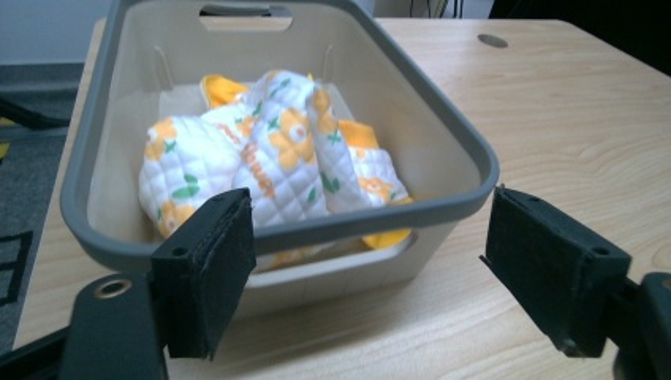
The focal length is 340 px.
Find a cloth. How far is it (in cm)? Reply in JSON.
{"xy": [266, 144], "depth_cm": 16.0}
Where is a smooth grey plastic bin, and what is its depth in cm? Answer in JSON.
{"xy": [334, 45], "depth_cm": 34.4}
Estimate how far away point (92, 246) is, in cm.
11.6
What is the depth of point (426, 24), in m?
0.549
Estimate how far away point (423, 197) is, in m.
0.236
